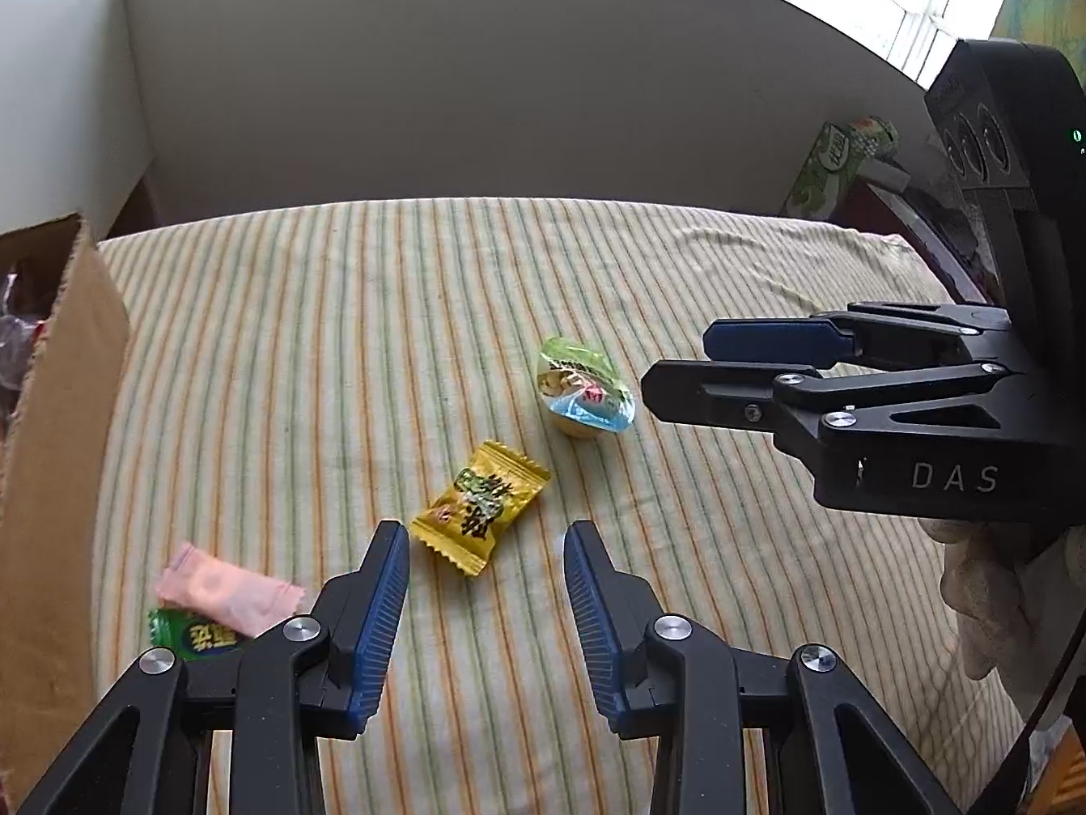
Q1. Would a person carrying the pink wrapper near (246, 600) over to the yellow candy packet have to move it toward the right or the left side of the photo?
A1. right

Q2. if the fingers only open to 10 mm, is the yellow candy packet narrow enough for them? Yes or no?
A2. no

